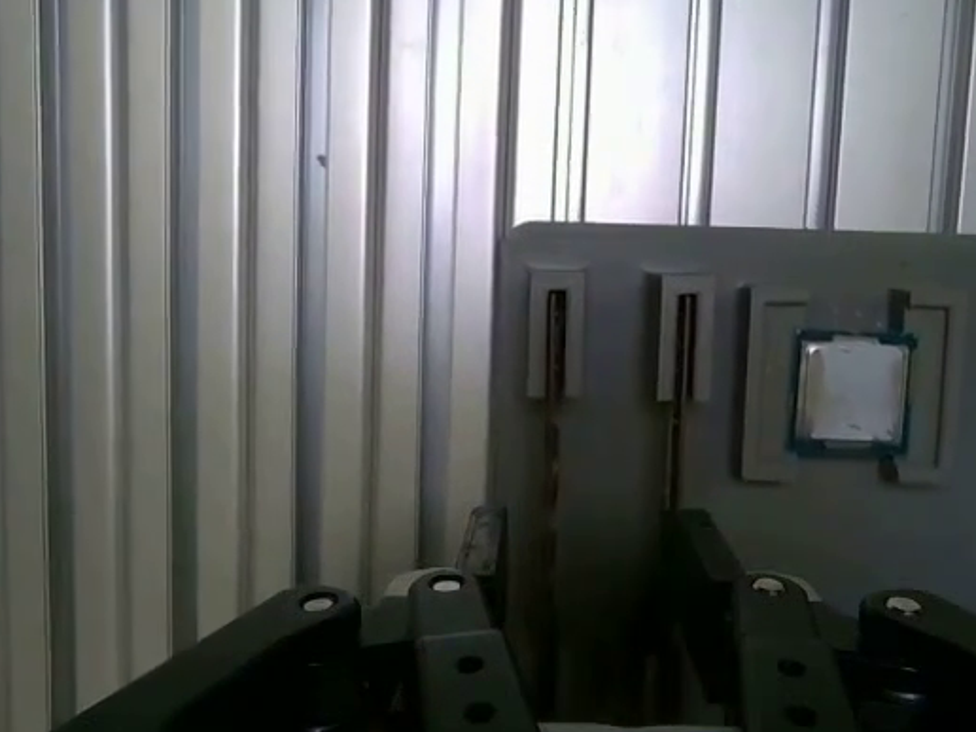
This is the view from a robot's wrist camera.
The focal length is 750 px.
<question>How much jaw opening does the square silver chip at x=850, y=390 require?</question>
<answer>roughly 3.4 centimetres</answer>
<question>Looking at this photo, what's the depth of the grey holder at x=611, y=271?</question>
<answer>roughly 22.3 centimetres</answer>
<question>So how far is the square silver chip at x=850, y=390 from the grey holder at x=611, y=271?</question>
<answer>roughly 7.8 centimetres</answer>
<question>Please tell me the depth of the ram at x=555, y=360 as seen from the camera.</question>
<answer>roughly 21.0 centimetres</answer>
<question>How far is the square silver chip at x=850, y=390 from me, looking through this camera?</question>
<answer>roughly 21.7 centimetres</answer>
